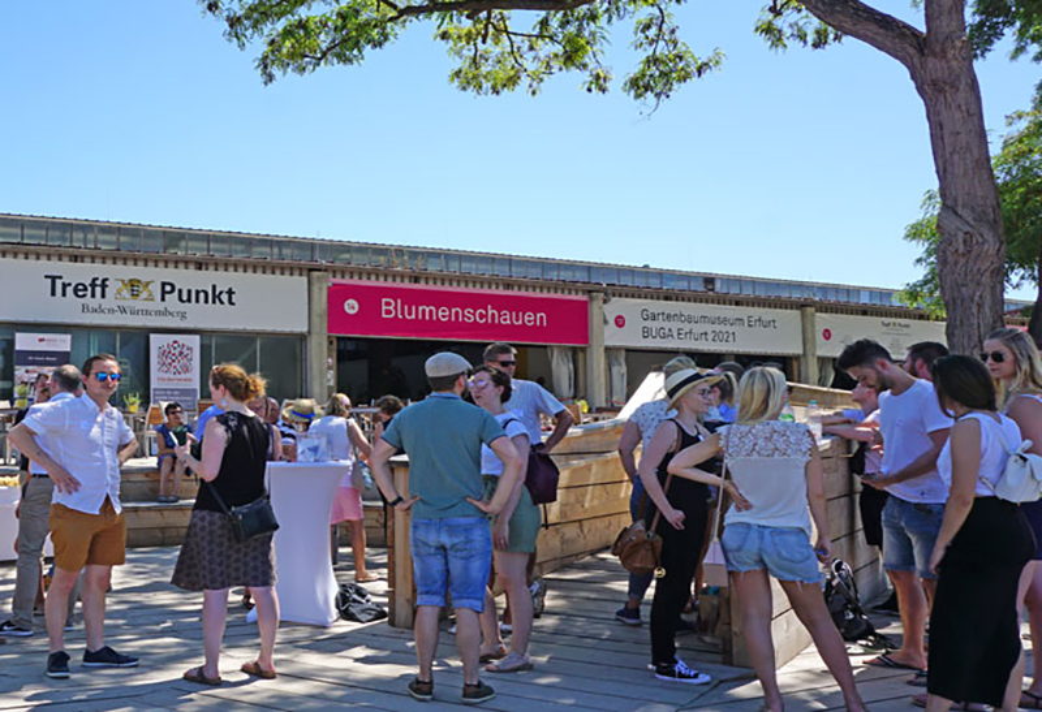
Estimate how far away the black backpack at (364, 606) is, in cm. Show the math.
Edges: (336, 608), (386, 608)
True span ≈ 33.8 cm
Span in pixels = 386 − 336 = 50 px
Focal length ≈ 980 px
Distance from the camera = focal length × true span / span in pixels = 980 × 33.8 / 50 = 662.5 cm
